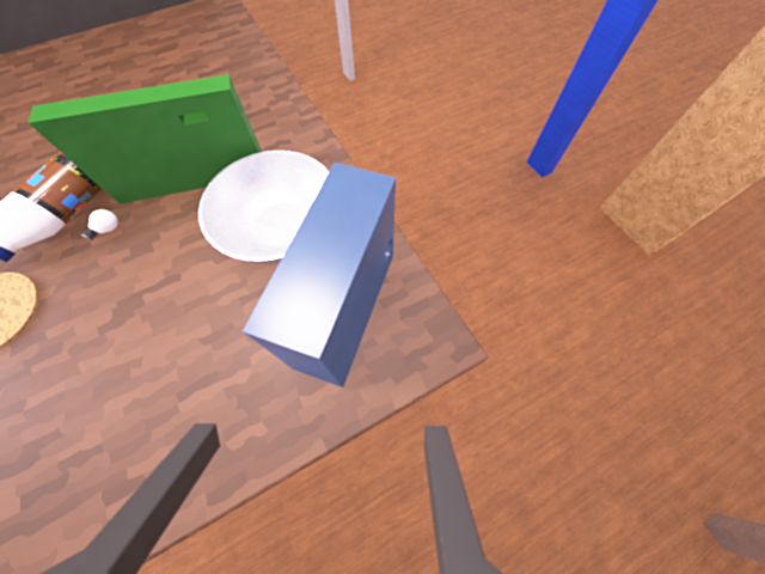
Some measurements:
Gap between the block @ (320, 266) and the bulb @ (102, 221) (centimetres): 27.7
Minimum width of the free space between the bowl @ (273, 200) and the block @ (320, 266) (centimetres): 1.4
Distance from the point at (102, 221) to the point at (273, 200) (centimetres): 19.7
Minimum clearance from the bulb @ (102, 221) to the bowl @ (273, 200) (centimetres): 12.5
